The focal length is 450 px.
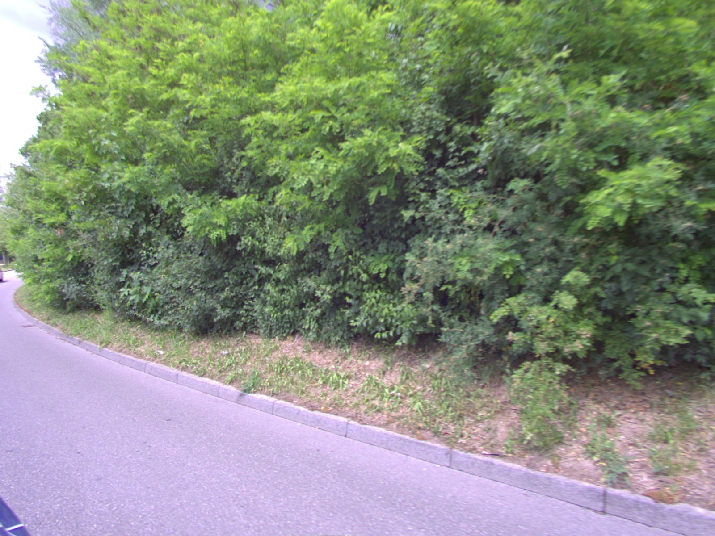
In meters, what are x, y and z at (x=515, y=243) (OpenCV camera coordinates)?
(1.23, -0.19, 3.59)

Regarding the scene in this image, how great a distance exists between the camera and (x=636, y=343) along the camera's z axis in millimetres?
3328

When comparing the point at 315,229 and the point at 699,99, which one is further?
the point at 315,229

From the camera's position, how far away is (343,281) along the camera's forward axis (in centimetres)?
522

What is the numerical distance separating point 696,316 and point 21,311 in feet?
61.1

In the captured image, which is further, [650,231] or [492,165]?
[492,165]

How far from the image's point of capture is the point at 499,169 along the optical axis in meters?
3.81

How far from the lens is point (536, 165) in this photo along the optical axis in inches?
135

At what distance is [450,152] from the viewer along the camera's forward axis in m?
4.27

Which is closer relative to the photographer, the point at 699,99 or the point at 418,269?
the point at 699,99

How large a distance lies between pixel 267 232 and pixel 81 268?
273 inches

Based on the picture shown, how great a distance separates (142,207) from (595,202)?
6.72 metres

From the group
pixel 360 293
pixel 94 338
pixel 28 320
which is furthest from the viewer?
pixel 28 320

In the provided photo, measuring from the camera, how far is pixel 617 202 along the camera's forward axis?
3.12 m

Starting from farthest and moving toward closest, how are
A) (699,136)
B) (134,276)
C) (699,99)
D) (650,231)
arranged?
(134,276)
(650,231)
(699,99)
(699,136)

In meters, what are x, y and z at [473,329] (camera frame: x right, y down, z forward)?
(1.11, 0.58, 4.39)

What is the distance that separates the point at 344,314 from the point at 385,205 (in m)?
1.34

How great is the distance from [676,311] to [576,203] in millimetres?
961

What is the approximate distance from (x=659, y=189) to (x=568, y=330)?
106 cm

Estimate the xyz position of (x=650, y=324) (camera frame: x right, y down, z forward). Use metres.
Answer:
(2.11, 0.39, 3.35)

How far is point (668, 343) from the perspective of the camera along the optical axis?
3005 mm

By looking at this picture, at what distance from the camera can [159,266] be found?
24.4 ft

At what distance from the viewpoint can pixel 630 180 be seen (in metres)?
3.15
